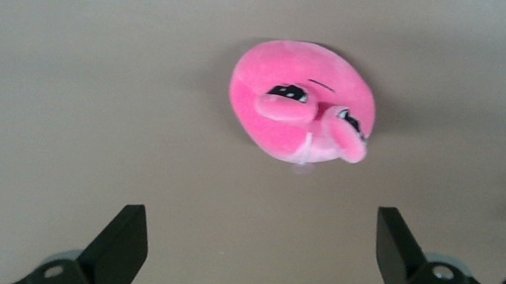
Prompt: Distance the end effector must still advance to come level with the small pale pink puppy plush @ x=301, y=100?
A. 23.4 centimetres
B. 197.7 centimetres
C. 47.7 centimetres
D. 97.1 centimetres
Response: A

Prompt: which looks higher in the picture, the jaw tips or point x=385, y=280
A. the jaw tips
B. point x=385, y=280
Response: A

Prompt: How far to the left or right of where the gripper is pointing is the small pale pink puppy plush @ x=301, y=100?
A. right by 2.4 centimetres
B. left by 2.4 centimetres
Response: A

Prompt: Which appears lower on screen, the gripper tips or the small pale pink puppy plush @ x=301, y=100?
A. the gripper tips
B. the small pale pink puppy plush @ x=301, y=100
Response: A

